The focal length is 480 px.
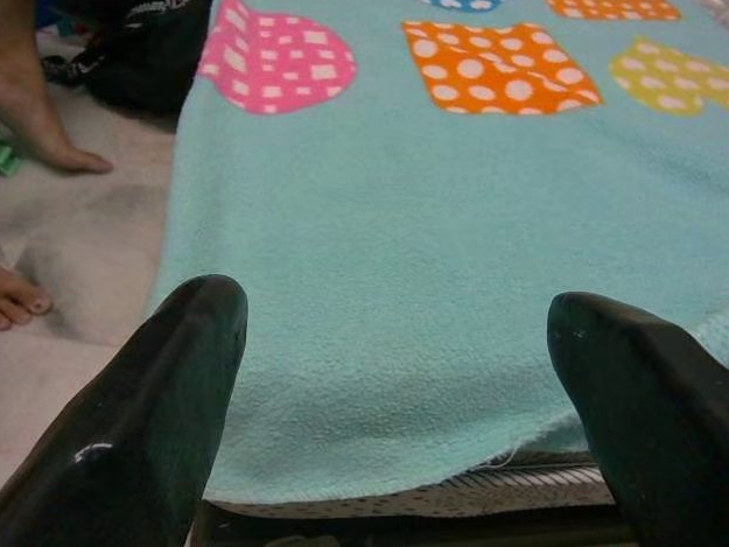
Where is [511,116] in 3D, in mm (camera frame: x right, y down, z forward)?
(101, -108, 324)

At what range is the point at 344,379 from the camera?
0.646 ft

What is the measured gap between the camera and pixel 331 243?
0.237m

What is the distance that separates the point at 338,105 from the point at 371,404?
203 millimetres

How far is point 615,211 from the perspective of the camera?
27.0cm

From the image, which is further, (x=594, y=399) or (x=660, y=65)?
(x=660, y=65)

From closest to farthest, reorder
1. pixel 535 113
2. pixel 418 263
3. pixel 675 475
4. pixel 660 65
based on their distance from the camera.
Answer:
1. pixel 675 475
2. pixel 418 263
3. pixel 535 113
4. pixel 660 65

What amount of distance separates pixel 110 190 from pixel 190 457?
2.919 ft

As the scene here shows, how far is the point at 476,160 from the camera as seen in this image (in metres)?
0.289

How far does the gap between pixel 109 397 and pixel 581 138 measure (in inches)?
12.95

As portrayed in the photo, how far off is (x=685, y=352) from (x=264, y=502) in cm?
18.4

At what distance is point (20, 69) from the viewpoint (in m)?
0.758

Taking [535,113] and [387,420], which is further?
[535,113]

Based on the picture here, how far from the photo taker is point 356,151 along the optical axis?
0.933 feet

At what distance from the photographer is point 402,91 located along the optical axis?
0.330 m

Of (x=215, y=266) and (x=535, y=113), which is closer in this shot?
(x=215, y=266)

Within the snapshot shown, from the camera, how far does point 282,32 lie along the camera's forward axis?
0.367 m

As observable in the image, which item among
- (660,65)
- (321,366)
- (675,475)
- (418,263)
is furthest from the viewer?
(660,65)

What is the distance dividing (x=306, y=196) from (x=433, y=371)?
0.383 ft

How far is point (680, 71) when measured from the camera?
0.394 metres

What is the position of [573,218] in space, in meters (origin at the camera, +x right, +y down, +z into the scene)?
(0.117, -0.031, 0.263)

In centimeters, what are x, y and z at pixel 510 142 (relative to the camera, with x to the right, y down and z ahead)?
(9.4, -8.4, 30.4)

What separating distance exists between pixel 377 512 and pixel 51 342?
1.884 ft
